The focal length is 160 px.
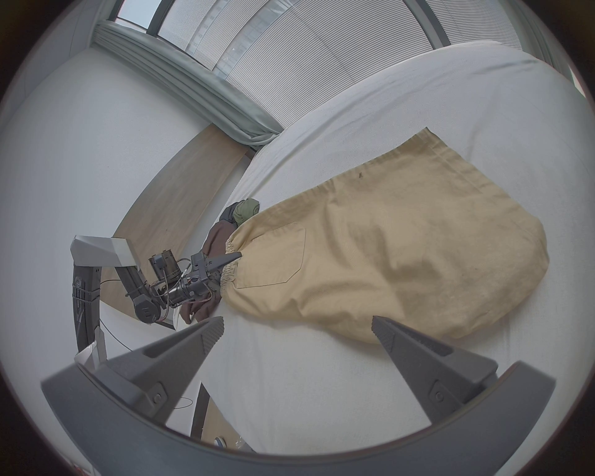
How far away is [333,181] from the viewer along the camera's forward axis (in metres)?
0.267

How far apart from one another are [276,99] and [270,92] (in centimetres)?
7.5

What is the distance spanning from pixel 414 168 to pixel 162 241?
107.7 centimetres

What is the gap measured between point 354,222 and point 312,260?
83mm

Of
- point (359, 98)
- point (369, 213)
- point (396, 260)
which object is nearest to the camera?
point (396, 260)

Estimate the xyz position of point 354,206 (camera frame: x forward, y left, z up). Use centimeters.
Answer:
(23.1, -8.7, 4.9)

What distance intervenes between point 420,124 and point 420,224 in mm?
229

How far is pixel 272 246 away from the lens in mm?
299

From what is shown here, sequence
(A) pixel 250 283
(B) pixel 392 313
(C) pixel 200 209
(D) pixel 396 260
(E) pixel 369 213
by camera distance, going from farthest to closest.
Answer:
1. (C) pixel 200 209
2. (A) pixel 250 283
3. (E) pixel 369 213
4. (D) pixel 396 260
5. (B) pixel 392 313

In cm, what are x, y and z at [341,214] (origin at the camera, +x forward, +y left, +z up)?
(23.9, -6.7, 3.7)

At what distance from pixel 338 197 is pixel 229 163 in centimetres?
115.8

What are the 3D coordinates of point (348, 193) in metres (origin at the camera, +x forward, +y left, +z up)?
(0.245, -0.081, 0.072)

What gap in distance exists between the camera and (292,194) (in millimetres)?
405

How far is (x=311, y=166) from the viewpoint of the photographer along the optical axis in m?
0.415

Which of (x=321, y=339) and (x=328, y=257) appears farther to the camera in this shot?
(x=328, y=257)

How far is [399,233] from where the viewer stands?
165 mm

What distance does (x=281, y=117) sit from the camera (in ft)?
3.612

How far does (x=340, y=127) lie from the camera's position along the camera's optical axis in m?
0.431

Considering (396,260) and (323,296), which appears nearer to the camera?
(396,260)

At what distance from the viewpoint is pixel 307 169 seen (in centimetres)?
42.2

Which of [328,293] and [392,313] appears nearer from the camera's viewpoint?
[392,313]

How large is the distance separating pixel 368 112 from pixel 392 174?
0.320m

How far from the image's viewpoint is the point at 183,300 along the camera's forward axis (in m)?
0.293
